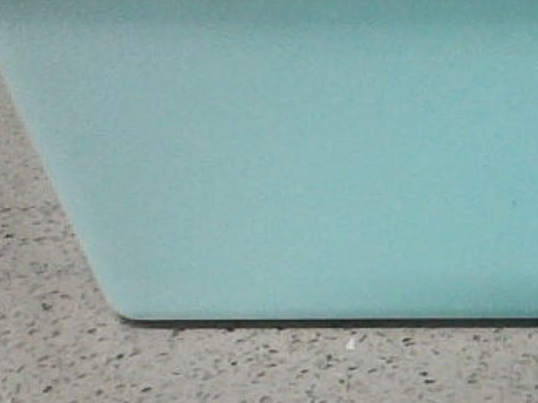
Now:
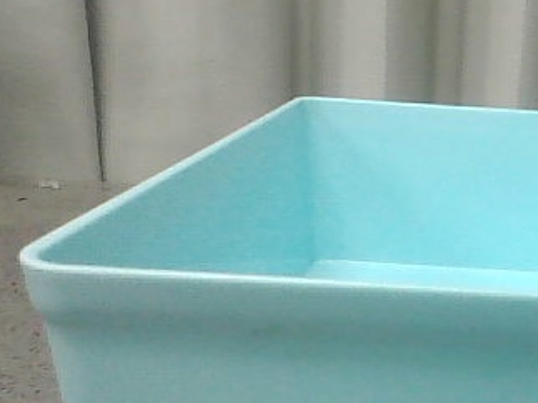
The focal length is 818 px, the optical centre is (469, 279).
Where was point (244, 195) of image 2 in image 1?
out of view
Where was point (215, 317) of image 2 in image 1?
out of view
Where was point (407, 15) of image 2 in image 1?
out of view
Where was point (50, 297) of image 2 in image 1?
out of view
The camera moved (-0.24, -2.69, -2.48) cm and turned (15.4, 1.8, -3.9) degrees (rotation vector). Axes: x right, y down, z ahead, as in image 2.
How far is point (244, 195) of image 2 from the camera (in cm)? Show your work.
Match in image 1: out of view, so can't triangulate
Depth ≈ 36.0 cm
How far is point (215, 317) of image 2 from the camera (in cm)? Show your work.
Match in image 1: out of view, so can't triangulate
Depth ≈ 19.0 cm
